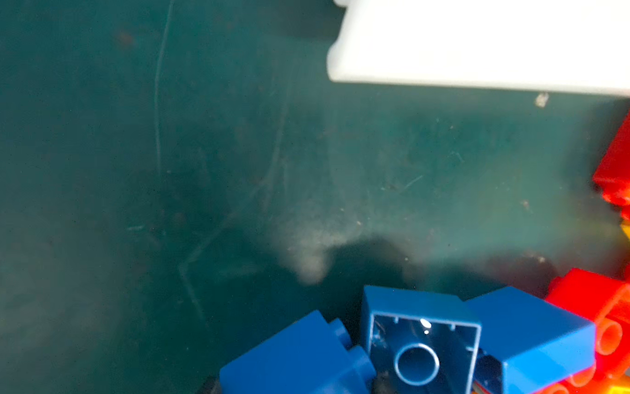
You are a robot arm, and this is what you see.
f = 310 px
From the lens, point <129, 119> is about 8.3 cm away.
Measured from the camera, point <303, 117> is 9.8 cm away.
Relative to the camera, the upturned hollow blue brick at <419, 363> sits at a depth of 10.3 cm.
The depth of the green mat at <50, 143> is 7.7 cm.
